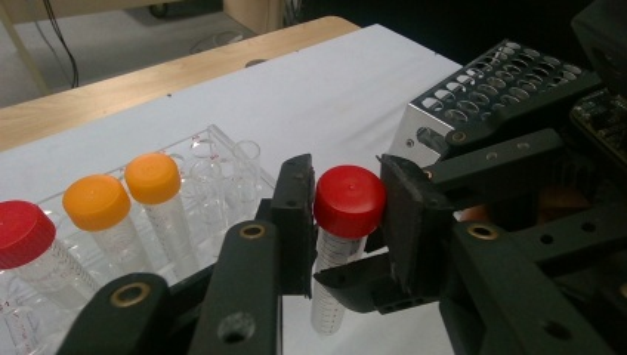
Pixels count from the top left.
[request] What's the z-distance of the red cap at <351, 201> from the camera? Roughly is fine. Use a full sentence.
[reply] The distance from the camera to the red cap at <351, 201> is 10 centimeters.
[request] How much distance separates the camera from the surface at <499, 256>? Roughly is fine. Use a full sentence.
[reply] The camera sees the surface at <499, 256> at a depth of 6 centimeters.
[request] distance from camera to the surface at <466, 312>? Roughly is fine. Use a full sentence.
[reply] From where the picture was taken, the surface at <466, 312> is about 7 centimeters away.
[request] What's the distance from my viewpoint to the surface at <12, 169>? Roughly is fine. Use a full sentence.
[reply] In this image, the depth of the surface at <12, 169> is roughly 27 centimeters.
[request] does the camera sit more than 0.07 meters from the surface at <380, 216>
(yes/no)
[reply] Yes
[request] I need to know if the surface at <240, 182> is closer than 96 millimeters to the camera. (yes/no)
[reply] No
